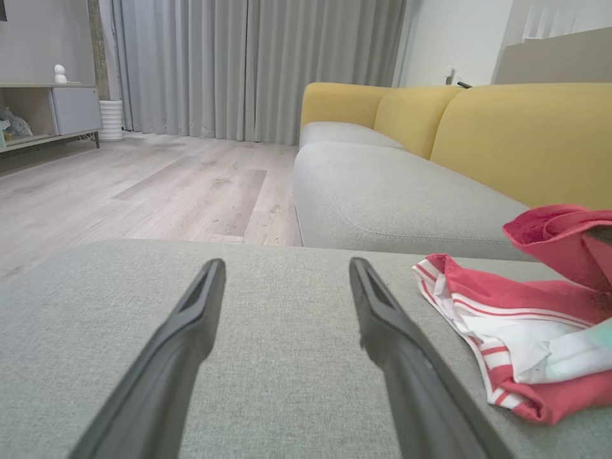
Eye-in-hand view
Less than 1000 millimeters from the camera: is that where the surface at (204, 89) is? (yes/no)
no
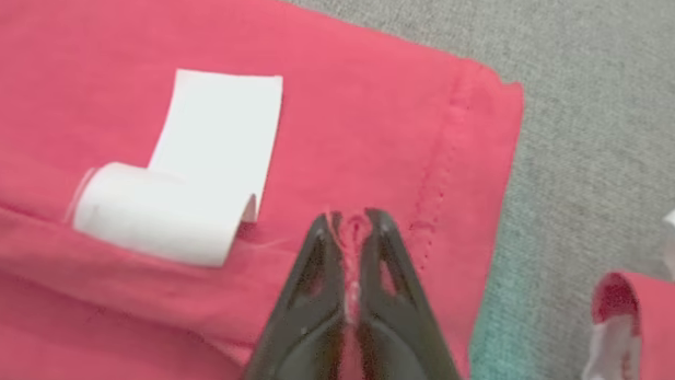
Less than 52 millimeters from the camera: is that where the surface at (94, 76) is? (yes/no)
no
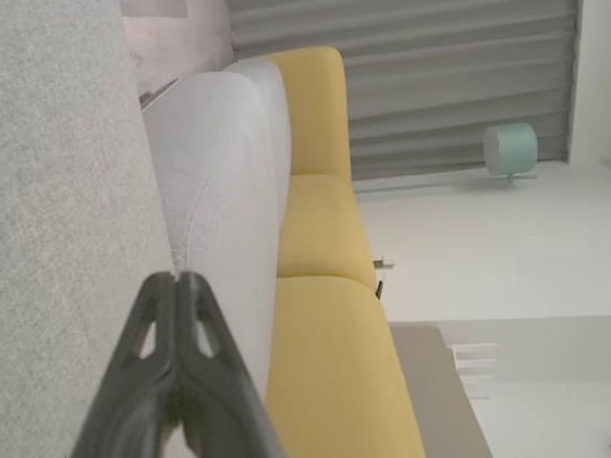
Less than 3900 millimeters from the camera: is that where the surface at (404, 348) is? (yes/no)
yes
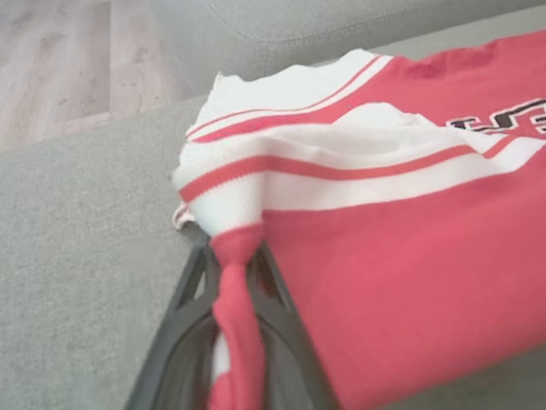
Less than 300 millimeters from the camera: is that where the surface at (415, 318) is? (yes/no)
yes
